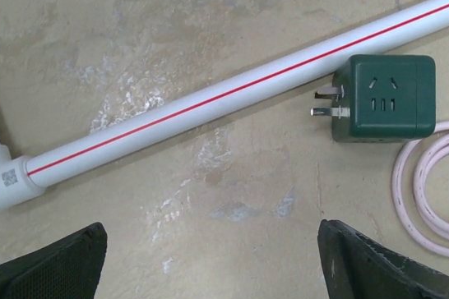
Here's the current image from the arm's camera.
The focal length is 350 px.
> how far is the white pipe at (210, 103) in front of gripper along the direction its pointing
~131 mm.
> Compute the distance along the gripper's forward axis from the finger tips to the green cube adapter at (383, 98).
~108 mm.
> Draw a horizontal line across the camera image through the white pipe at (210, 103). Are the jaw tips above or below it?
Below.
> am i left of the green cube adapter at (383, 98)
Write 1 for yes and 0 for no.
1
